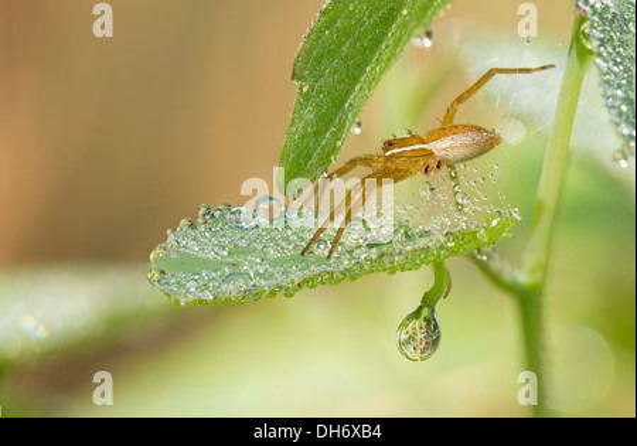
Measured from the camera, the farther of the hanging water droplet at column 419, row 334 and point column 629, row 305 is point column 629, row 305.
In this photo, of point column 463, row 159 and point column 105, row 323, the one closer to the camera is point column 463, row 159.
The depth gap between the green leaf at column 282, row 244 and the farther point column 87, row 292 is 1.6 in.
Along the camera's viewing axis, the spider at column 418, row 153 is 2.7 in out.
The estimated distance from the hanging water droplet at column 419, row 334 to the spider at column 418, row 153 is 0.6 in.
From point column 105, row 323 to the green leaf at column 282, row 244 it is 1.6 in.
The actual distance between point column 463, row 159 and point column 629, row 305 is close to 1.5 in.
